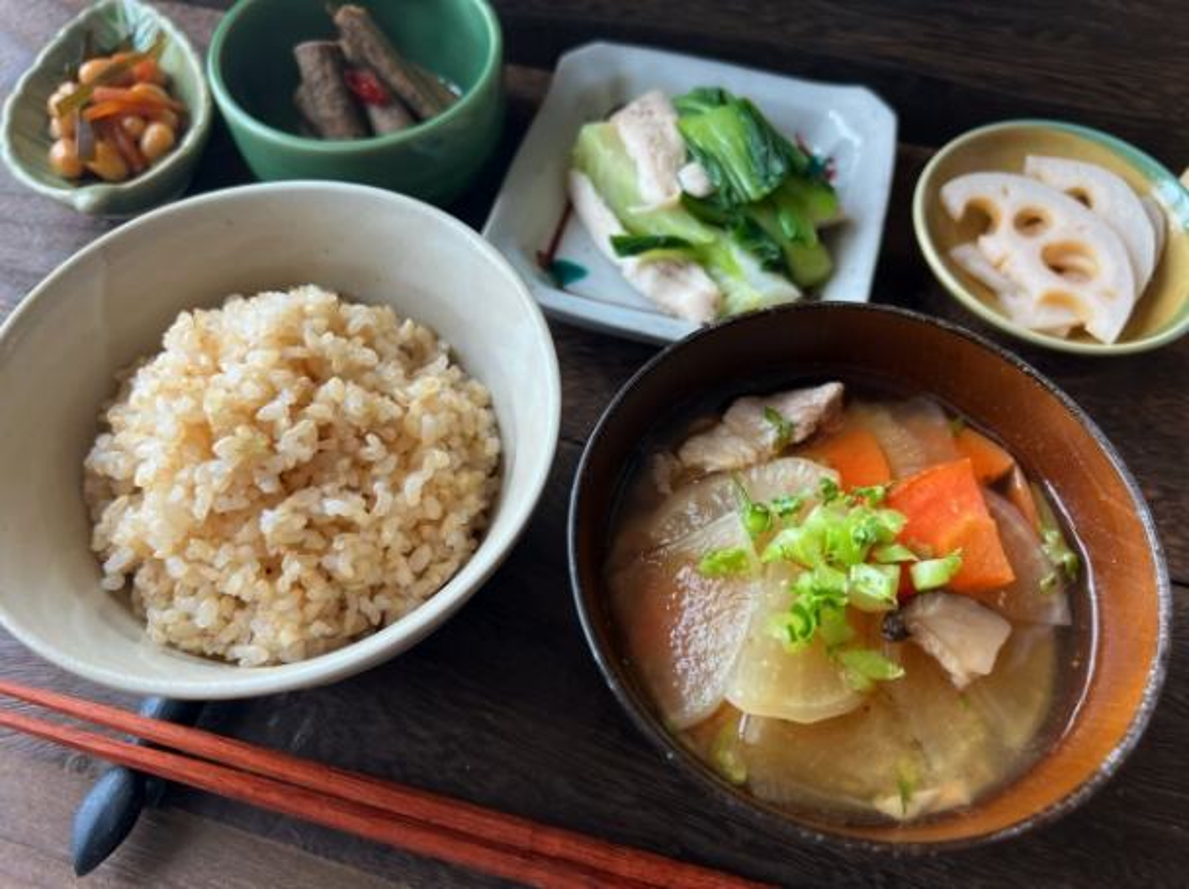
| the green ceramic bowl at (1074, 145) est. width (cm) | 7.3 |
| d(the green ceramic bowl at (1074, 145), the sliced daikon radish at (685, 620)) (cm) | 17.6 |
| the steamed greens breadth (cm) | 7.3 |
